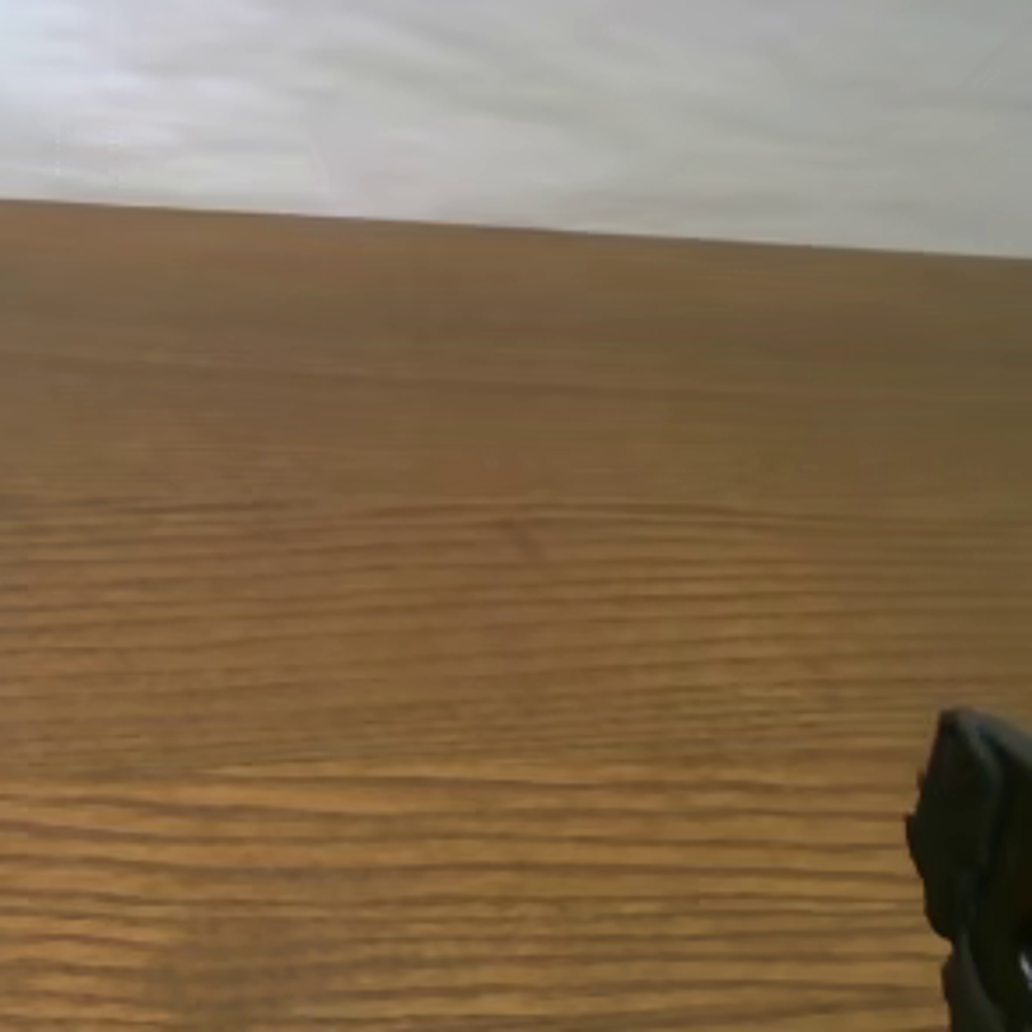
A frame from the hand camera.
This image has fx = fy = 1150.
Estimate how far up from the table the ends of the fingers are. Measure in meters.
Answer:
0.169 metres.
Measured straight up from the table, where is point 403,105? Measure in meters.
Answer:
0.065 metres.
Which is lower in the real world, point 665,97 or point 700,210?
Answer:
Point 700,210.
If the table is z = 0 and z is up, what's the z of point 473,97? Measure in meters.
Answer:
0.073 metres.
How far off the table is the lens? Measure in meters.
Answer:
0.249 metres.
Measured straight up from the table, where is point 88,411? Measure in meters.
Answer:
0.000 metres.
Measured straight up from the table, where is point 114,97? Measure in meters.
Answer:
0.058 metres.
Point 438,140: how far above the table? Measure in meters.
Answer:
0.048 metres.
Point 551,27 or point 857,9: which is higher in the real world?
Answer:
Point 857,9.
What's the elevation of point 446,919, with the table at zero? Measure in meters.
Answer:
0.000 metres.
